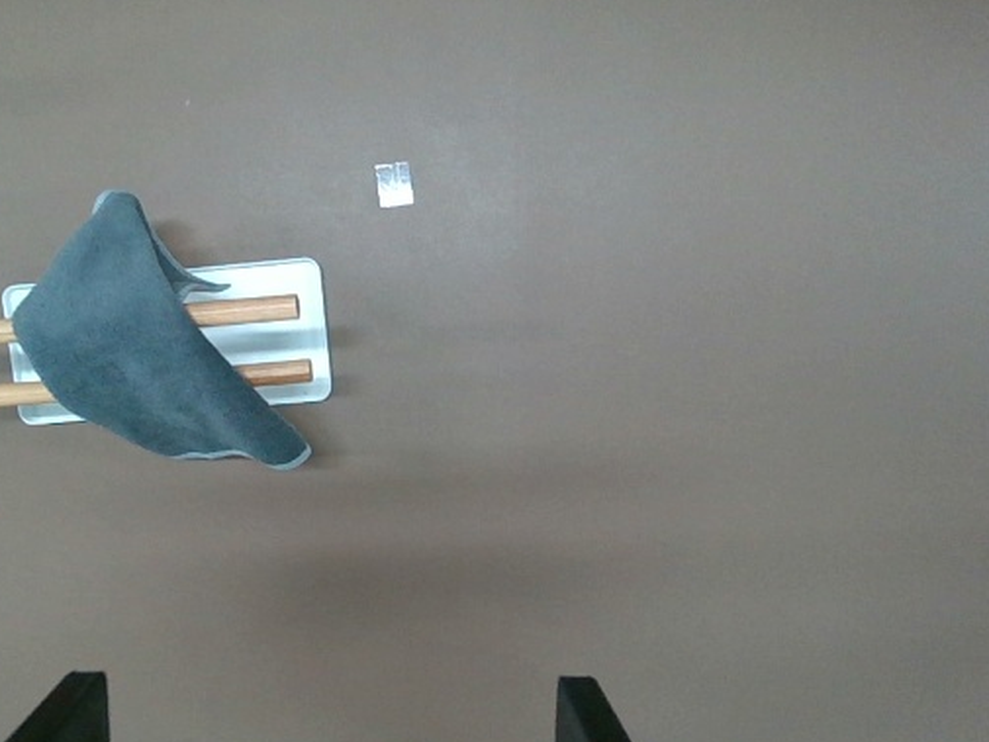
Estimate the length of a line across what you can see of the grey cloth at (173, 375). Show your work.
Actual size: about 17.3 cm
Edges: (57, 259), (259, 461)
Apparent size = sqrt((259 - 57)^2 + (461 - 259)^2) = 286 px
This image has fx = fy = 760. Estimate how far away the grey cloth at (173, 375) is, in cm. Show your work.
Distance = focal length * actual size / apparent size = 760 * 17.3 / 286 = 46.0 cm
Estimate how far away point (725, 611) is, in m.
0.58
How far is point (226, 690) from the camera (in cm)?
60.5
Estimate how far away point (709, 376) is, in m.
0.56
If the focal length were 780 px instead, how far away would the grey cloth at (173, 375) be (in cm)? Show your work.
Distance = focal length * actual size / apparent size = 780 * 17.3 / 286 = 47.2 cm
